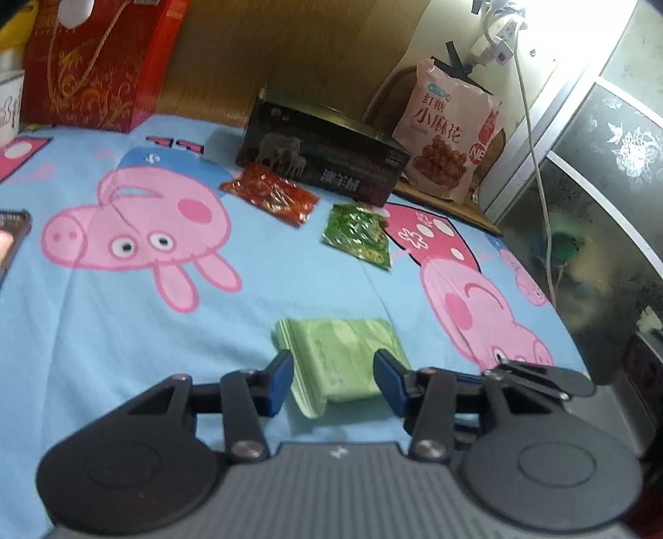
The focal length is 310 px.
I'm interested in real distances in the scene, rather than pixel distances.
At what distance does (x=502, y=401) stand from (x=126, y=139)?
401 mm

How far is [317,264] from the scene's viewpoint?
256 millimetres

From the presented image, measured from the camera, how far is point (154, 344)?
0.477 feet

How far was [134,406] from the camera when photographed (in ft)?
0.228

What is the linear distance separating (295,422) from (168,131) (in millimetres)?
375

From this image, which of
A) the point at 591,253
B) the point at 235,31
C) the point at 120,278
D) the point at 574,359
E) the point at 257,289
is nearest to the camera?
the point at 120,278

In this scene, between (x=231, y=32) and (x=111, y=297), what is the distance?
415 mm

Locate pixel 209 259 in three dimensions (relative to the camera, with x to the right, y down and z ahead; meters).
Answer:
(-0.092, -0.018, 0.205)

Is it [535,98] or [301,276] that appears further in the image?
[535,98]

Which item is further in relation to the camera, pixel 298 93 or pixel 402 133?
pixel 402 133

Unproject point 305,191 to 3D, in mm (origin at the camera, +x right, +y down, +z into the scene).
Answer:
(-37, -102, 327)

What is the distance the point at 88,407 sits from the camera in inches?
4.08

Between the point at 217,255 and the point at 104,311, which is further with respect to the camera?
the point at 217,255

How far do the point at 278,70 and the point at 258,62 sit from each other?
0.036 metres

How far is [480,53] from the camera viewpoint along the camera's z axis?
1.368ft

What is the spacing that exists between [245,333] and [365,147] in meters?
0.264

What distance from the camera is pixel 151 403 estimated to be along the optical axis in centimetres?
7.6

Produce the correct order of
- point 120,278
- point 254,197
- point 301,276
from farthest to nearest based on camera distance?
point 254,197 > point 301,276 > point 120,278

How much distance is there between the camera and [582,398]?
161 millimetres

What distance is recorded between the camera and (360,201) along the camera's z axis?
15.38 inches

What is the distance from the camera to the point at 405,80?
18.22 inches

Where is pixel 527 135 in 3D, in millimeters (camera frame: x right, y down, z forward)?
(472, -373, 600)

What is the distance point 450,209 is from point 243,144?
0.376 meters
